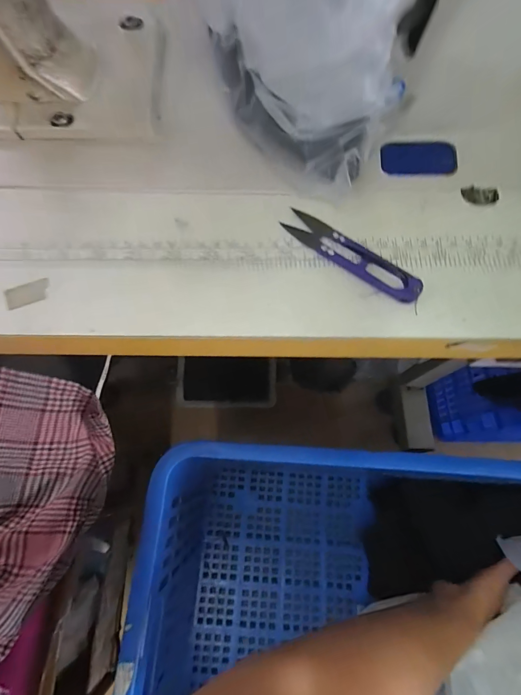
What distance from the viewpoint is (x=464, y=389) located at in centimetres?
83.6

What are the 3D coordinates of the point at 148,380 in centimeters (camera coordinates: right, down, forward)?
(-30.2, 8.8, 92.0)

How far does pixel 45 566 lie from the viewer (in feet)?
1.05

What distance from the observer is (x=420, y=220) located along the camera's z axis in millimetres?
233

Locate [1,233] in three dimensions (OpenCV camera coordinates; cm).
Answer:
(-18.0, -7.9, 23.6)

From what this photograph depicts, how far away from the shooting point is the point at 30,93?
23.6cm

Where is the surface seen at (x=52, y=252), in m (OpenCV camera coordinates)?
(-0.141, -0.064, 0.230)

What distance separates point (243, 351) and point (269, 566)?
1.626 ft

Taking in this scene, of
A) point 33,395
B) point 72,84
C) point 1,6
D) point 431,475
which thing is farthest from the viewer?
point 431,475

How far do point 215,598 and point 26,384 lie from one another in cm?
46.8

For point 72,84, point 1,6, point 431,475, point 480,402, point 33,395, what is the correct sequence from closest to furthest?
point 1,6
point 72,84
point 33,395
point 431,475
point 480,402

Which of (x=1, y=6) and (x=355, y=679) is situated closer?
(x=1, y=6)

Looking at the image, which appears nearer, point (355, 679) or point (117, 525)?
point (355, 679)

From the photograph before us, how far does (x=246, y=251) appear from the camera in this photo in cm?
23.1

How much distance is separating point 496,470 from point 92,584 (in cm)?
58.1

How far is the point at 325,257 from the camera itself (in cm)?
22.5

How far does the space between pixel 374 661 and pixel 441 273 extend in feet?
0.97

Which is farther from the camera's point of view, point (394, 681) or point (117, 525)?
point (117, 525)

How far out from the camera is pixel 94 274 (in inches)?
8.93

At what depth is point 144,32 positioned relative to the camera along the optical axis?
0.26m

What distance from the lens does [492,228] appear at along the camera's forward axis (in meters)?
0.23

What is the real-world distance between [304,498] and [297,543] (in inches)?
2.86

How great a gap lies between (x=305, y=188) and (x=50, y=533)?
38.2cm
